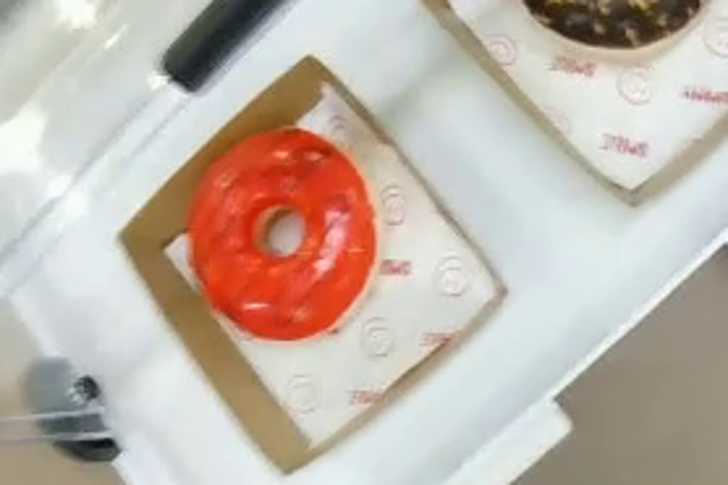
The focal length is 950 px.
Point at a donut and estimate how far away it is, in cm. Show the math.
Position in the image: (281, 294)
Endpoints: (272, 133), (290, 339)
Size in pixels = sqrt((290 - 272)^2 + (339 - 133)^2) = 207 px
Real size ≈ 9.2 cm
Depth = focal length * real size / size in pixels = 950 * 9.2 / 207 = 42.2 cm
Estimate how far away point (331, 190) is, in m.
0.404
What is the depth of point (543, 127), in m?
0.408
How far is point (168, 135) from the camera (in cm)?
46.6
